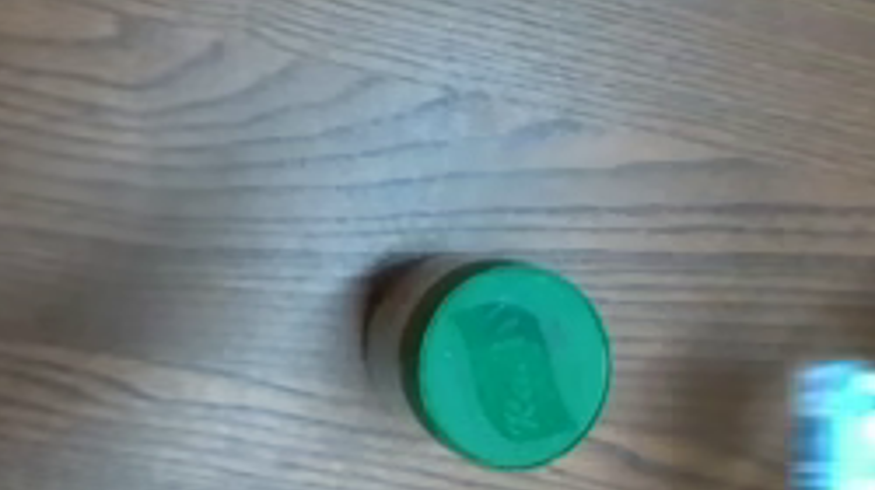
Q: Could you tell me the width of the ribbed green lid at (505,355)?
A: 7 cm.
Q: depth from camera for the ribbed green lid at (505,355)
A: 37 cm.
